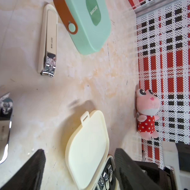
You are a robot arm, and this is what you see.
Euclidean distance to the brown strap at <65, 16> from fingertips: 16.3 cm
